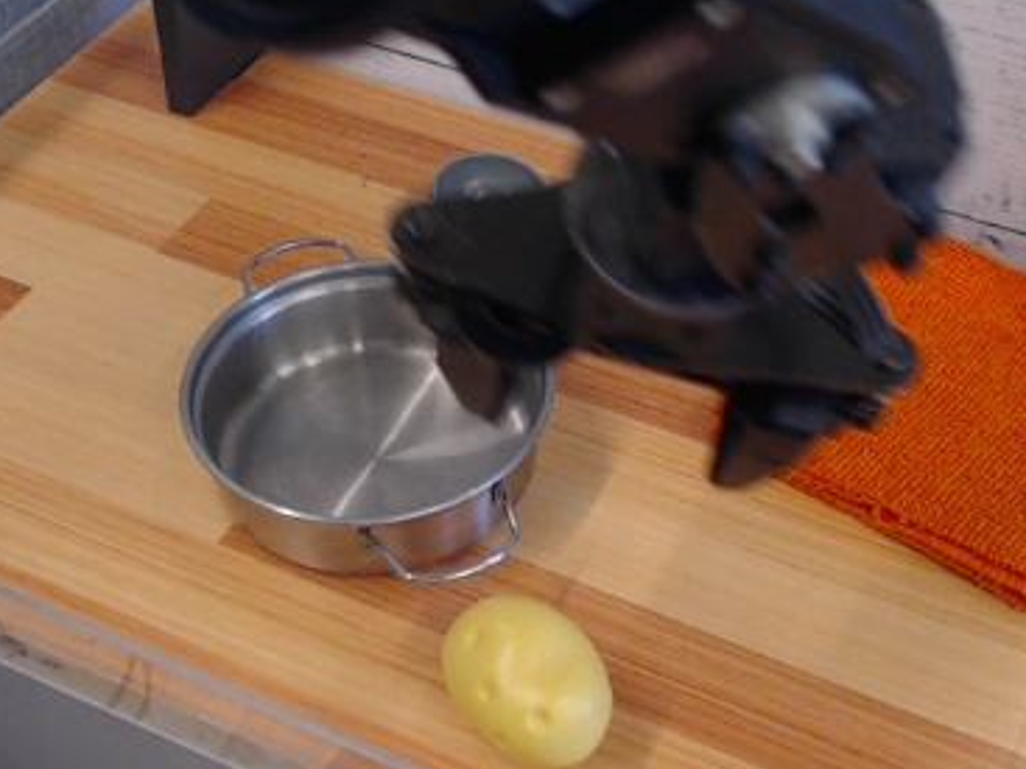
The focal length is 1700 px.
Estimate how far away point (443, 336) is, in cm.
33.1
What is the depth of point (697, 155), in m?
0.217
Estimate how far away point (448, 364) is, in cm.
34.3
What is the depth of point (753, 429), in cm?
33.3
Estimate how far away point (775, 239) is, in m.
0.239
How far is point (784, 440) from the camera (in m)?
0.333
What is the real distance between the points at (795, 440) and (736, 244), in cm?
10.0
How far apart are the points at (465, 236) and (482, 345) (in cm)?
2.3
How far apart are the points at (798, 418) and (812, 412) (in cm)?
0.3
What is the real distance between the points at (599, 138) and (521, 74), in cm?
1.6
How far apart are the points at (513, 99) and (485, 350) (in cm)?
14.4
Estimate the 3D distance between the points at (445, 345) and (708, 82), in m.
0.144
